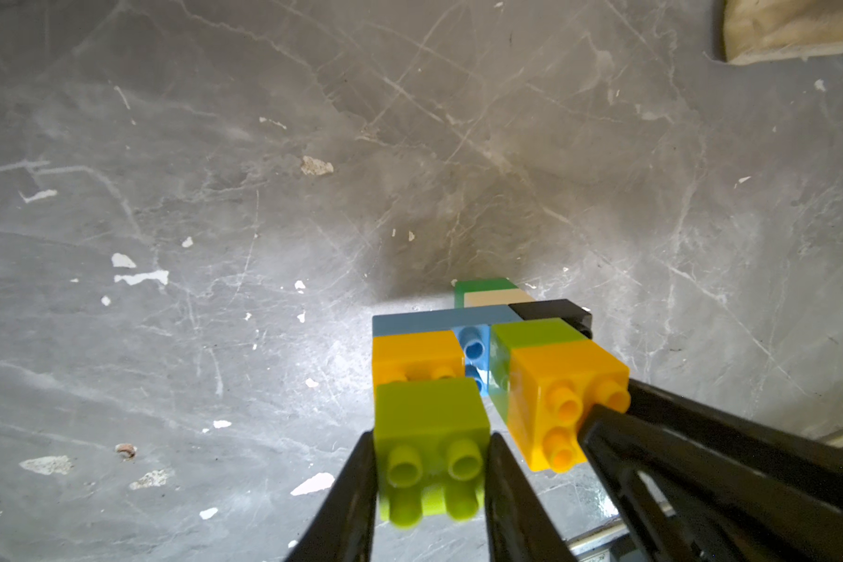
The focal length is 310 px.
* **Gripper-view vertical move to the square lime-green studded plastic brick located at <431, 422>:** Up.
